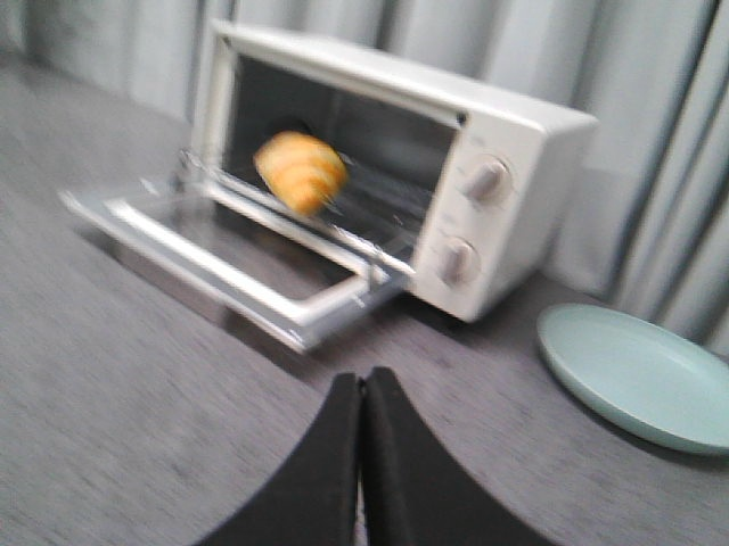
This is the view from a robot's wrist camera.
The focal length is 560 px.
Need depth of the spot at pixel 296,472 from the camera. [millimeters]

Estimated at 77 millimeters.

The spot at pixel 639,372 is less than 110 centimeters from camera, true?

yes

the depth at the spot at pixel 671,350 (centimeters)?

The spot at pixel 671,350 sits about 56.8 centimeters away.

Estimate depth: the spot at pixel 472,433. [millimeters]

Around 395 millimeters.

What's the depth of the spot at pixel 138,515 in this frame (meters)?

Depth: 0.276 meters.

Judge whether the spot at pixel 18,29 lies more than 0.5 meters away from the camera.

yes

